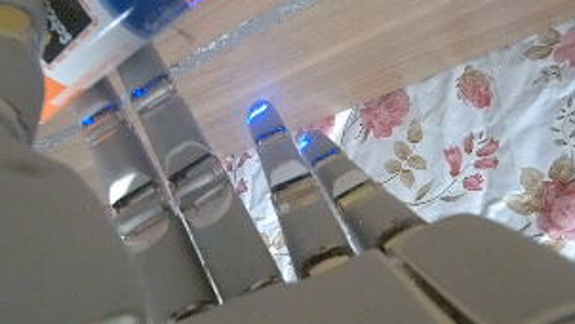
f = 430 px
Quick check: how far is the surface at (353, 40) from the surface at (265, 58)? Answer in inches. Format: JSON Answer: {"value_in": 3.0}
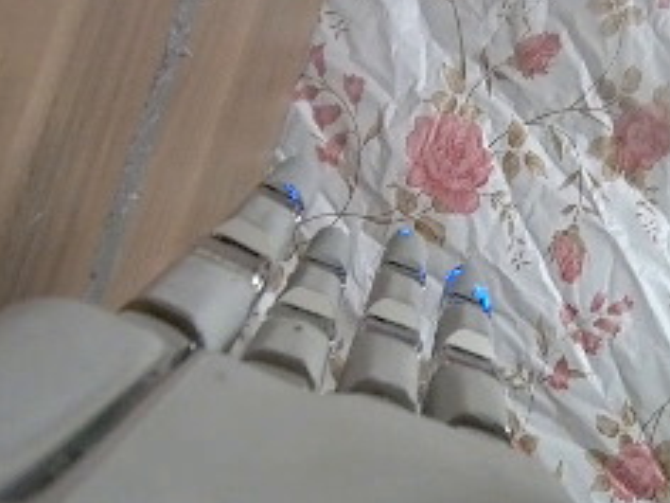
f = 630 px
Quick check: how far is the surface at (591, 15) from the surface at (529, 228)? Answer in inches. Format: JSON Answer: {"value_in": 7.1}
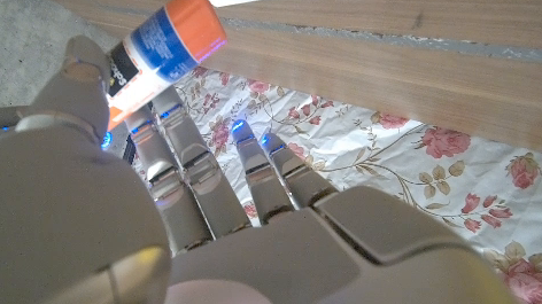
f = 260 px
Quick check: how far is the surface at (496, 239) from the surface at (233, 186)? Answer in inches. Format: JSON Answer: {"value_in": 18.0}
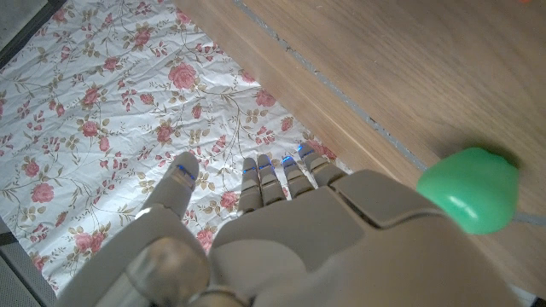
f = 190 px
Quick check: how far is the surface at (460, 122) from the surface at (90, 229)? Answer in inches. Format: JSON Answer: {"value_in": 33.1}
